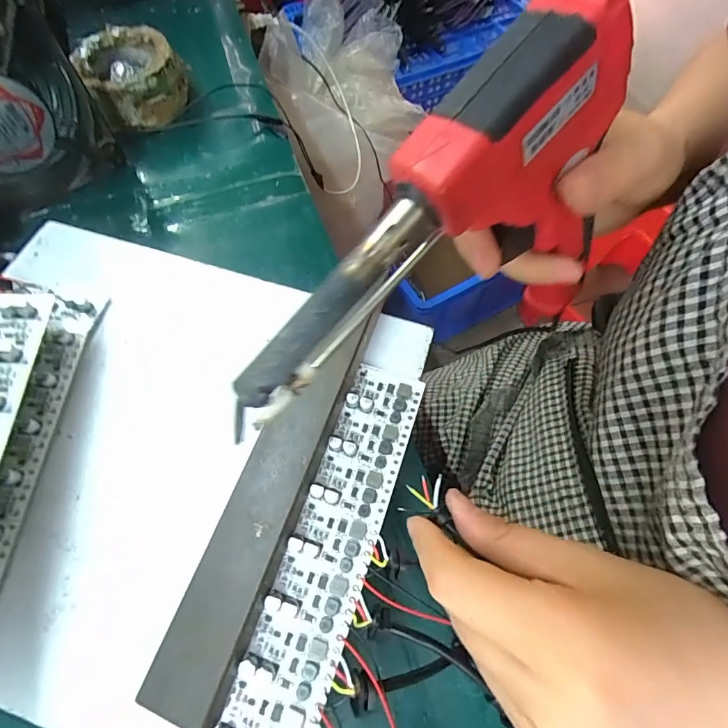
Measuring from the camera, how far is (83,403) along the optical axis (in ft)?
0.727

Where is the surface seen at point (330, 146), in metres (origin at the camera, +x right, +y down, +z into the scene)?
(-0.049, -0.322, 0.629)

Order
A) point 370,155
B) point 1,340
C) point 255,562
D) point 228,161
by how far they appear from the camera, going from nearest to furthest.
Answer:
point 255,562
point 1,340
point 228,161
point 370,155

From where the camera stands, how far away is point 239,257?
301mm

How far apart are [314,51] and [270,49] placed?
0.132 metres

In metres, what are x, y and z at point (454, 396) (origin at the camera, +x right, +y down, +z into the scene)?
(0.080, 0.029, 0.374)

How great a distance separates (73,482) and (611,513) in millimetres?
258

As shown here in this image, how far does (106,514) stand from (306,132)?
22.15 inches

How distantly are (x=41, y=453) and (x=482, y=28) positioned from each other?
1.230 m

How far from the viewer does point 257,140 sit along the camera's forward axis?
13.77 inches

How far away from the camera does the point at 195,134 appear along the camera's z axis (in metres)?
0.345

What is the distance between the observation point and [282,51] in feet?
1.910

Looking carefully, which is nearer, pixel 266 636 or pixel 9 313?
pixel 266 636

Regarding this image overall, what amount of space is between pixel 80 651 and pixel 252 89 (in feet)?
1.315

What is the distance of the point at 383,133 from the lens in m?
0.706

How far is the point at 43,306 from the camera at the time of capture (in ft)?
0.685

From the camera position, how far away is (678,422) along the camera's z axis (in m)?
0.172

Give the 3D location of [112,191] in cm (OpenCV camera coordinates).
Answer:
(-19.7, -13.5, 33.2)

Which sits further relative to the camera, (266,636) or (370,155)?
(370,155)

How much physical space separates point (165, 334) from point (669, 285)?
0.826ft

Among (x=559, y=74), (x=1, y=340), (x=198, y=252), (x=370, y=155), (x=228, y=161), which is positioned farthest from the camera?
(x=370, y=155)

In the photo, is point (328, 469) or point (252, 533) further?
point (328, 469)

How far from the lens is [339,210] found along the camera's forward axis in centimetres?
65.7
